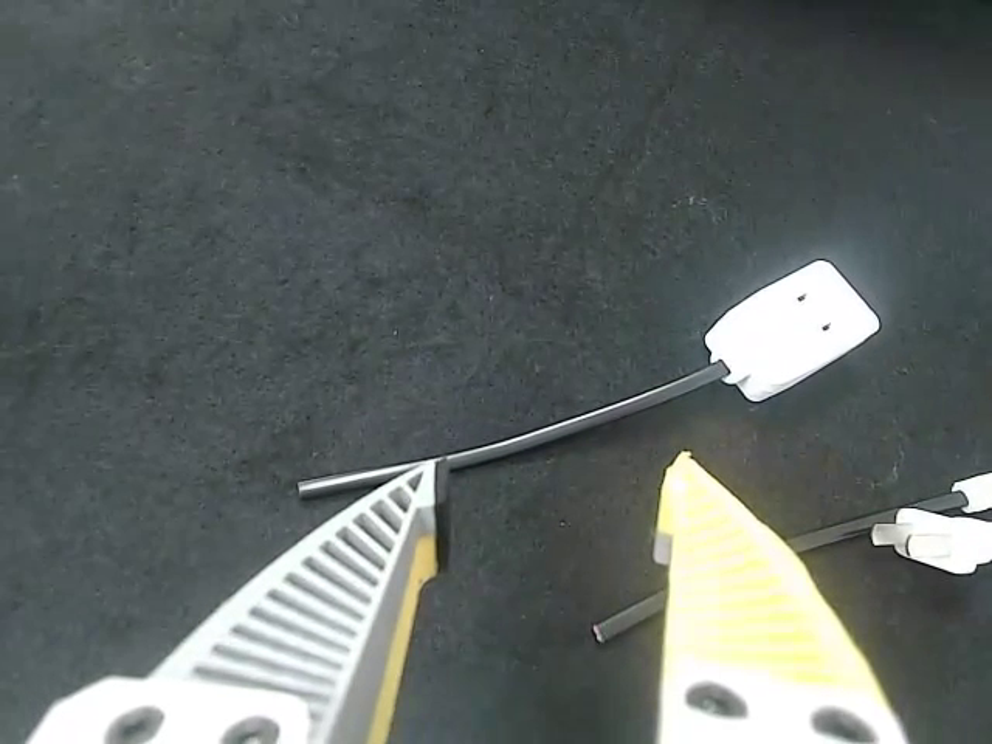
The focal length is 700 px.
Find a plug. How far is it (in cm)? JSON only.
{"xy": [808, 318], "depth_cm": 21.7}
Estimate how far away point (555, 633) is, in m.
0.19
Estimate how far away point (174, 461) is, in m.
0.19
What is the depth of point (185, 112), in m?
0.24
